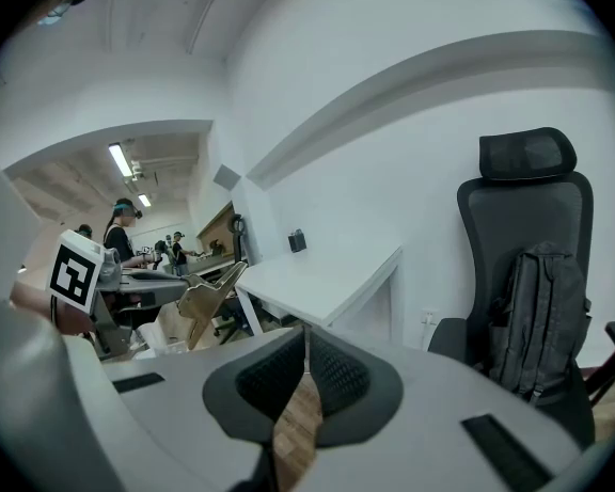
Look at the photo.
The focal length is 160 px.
Measure point (389, 338) to point (246, 305), straight line.
A: 1.004 metres
B: 10.203 metres
C: 2.175 metres
D: 4.710 metres
=> A
Can you tell me whether point (263, 232) or point (389, 338) is closer to the camera?
A: point (263, 232)
B: point (389, 338)
=> B
Does the gap between the lens and point (224, 170) exceed 0.92 metres?
A: No
B: Yes
=> B
quick q: point (350, 135) under 0.34 metres from the cam?
A: Yes
B: No
=> B
So how far is point (224, 170) from point (303, 314)?
A: 1.515 metres
B: 3.185 metres
C: 6.696 metres
=> A
Between point (246, 305) and point (303, 314), which is nearer the lens?
A: point (246, 305)
B: point (303, 314)
=> B
What's the distance from my viewpoint to point (303, 233)?
A: 1.285 metres
B: 2.066 metres
C: 0.799 metres
D: 3.323 metres
=> A
Find the distance between point (350, 135) and point (263, 232).
A: 1.105 metres
B: 0.545 metres
=> A
